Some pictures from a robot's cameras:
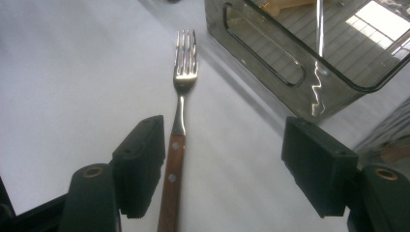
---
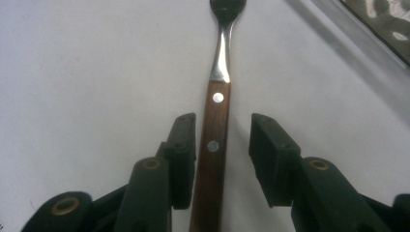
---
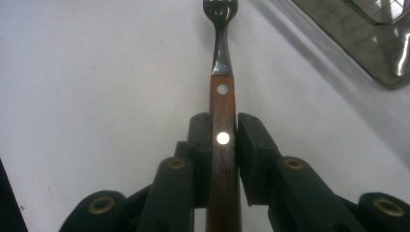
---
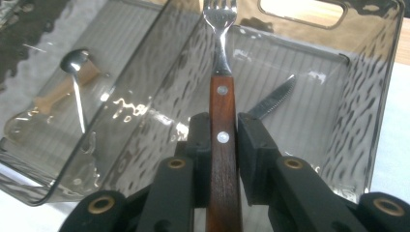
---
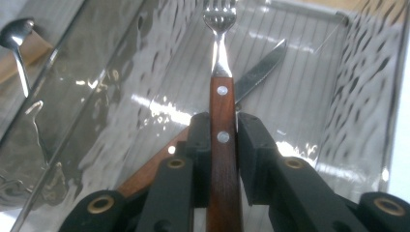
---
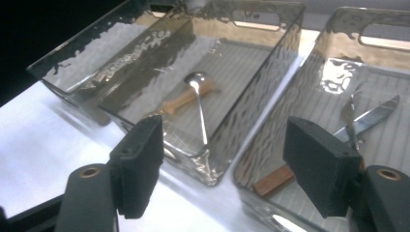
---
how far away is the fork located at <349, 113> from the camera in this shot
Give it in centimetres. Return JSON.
{"estimate_cm": 25.1}
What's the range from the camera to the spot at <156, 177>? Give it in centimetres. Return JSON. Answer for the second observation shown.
{"estimate_cm": 6.1}
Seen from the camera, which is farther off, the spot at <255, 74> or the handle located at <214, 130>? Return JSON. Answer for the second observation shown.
{"estimate": "spot at <255, 74>"}
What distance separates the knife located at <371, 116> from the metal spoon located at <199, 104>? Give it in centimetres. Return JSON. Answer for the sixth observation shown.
{"estimate_cm": 20.9}
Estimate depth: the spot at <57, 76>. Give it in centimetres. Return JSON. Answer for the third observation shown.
{"estimate_cm": 16.3}
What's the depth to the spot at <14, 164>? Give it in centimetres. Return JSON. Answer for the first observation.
{"estimate_cm": 19.4}
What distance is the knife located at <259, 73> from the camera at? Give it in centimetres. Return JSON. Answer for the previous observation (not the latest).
{"estimate_cm": 19.4}
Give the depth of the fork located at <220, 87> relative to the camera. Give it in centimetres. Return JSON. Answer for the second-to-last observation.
{"estimate_cm": 9.4}
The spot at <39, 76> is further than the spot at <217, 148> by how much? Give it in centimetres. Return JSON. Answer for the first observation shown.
{"estimate_cm": 3.8}
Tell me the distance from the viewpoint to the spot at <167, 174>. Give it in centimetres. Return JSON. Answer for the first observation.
{"estimate_cm": 17.3}
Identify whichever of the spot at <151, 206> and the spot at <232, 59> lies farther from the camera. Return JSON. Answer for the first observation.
{"estimate": "spot at <232, 59>"}
